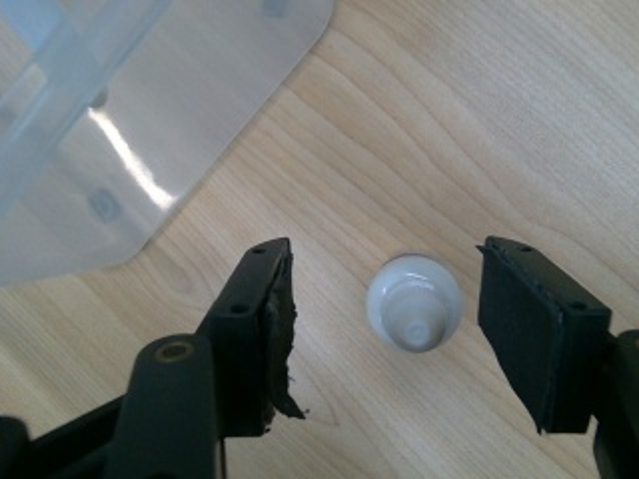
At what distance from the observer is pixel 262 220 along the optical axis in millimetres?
194

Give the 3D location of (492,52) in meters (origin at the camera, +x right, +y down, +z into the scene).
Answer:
(0.071, -0.077, 0.173)

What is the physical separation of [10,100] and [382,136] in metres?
0.127

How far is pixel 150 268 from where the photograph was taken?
20.5cm

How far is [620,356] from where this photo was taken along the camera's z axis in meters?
0.060

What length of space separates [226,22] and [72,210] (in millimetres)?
112

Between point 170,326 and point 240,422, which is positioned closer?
point 240,422

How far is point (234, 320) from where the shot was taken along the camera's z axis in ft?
0.234

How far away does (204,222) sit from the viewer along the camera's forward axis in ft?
0.654

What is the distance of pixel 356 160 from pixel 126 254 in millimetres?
114

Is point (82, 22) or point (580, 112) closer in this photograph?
point (82, 22)

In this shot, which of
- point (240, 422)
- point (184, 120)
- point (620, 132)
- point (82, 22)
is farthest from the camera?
point (184, 120)

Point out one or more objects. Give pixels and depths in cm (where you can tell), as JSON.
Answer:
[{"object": "small white bottle", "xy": [412, 300]}, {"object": "table", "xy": [576, 120], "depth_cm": 16.8}]

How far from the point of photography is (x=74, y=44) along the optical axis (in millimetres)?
98

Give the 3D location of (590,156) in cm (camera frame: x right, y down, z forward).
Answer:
(11.0, -3.4, 16.8)

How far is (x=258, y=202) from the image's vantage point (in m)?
0.194

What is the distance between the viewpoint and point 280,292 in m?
0.087
